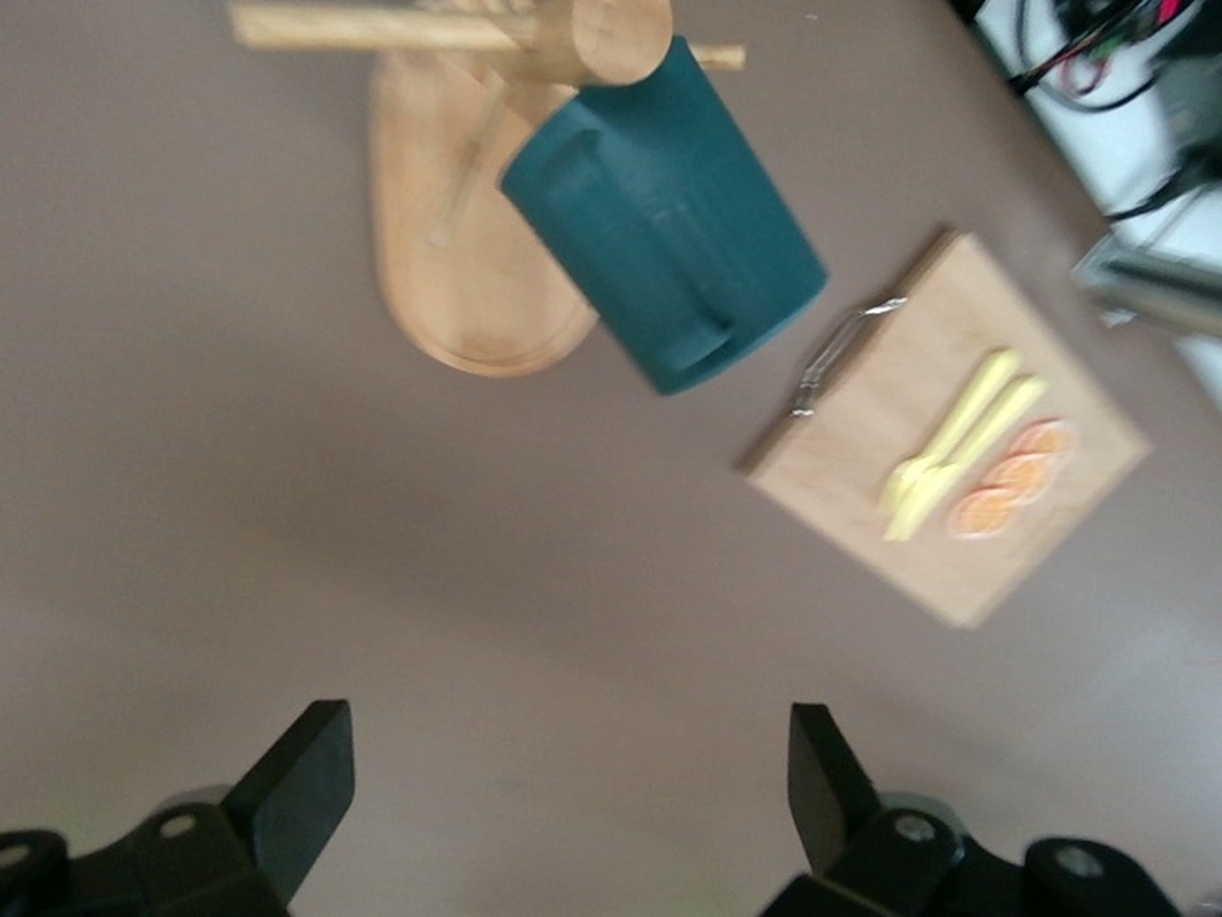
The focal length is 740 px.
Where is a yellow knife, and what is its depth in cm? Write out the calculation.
Location: (1024, 390)
Endpoints: (886, 539), (1035, 375)
Apparent span = sqrt((1035 - 886)^2 + (539 - 375)^2) = 222 px
True span: about 18.0 cm
Depth = focal length * true span / apparent span = 740 * 18.0 / 222 = 60.0 cm
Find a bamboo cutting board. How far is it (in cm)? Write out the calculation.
Location: (825, 472)
Endpoints: (847, 549), (1054, 337)
Apparent span = sqrt((1054 - 847)^2 + (549 - 337)^2) = 296 px
True span: about 23.9 cm
Depth = focal length * true span / apparent span = 740 * 23.9 / 296 = 59.8 cm
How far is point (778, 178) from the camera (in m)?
0.492
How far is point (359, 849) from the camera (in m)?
0.668
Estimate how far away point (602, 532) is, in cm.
58.2
